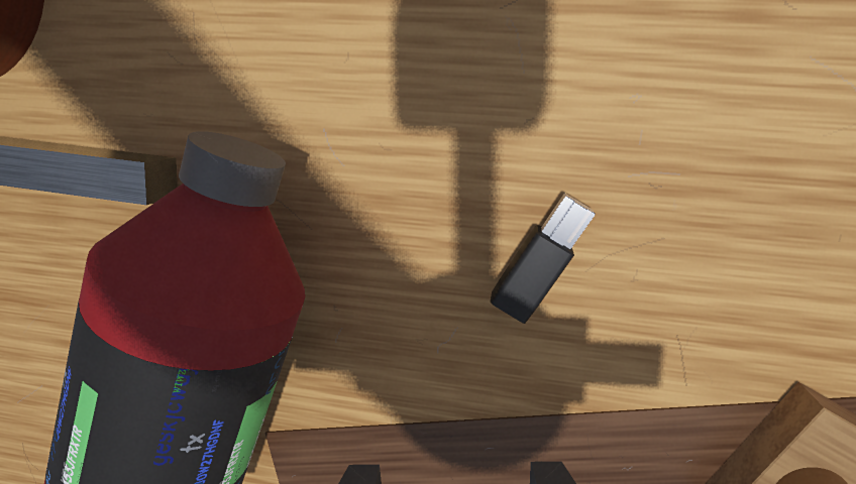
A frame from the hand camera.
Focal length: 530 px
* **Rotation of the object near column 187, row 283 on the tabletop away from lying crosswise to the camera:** 69°
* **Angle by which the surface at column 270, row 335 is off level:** 68°
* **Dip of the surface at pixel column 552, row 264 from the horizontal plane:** 0°
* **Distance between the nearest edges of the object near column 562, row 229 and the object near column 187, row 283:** 66 millimetres
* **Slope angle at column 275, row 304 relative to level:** 77°
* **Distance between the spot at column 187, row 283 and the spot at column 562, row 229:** 120 millimetres
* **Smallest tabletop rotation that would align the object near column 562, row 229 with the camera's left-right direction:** 60°
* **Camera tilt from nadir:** 18°
